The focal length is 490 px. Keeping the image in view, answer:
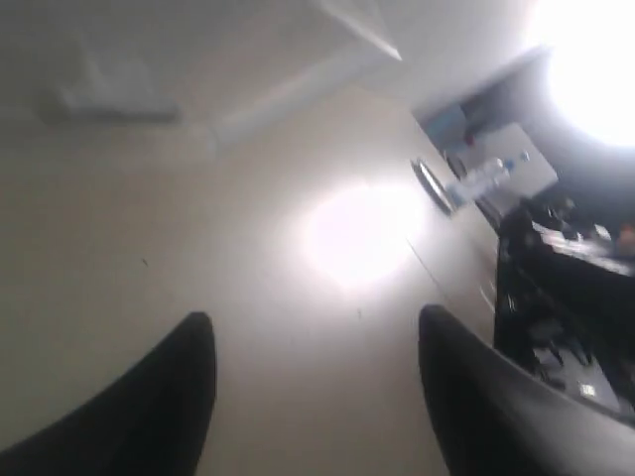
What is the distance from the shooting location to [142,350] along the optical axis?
0.850ft

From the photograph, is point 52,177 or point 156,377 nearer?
point 156,377

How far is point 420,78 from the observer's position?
1.56 metres

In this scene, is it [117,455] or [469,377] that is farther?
[469,377]

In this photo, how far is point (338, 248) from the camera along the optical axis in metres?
0.55

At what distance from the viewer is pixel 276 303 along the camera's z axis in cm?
38.1

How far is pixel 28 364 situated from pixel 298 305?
22.4 centimetres

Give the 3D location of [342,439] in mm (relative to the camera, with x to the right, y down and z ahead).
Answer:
(19, 158, 348)

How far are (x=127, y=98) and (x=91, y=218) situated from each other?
9.1cm

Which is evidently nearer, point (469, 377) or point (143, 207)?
point (469, 377)

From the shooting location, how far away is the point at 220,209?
0.40 m

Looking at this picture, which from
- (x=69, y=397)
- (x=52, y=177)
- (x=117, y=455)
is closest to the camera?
(x=117, y=455)

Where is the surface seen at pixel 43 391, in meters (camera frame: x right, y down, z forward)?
(-0.115, 0.074, 0.208)

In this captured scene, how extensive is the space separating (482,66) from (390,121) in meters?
0.61

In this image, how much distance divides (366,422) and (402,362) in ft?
0.42

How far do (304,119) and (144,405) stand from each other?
66.3 centimetres

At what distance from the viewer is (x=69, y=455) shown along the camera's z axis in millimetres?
62

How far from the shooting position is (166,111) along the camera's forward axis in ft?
1.24

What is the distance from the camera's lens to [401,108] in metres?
1.66

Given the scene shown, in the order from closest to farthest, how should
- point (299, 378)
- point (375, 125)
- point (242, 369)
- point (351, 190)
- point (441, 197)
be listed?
point (242, 369)
point (299, 378)
point (351, 190)
point (375, 125)
point (441, 197)

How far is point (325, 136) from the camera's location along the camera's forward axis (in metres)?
0.76

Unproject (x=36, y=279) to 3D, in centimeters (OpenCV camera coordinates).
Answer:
(-13.3, 3.0, 23.5)

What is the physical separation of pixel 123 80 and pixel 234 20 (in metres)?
0.08
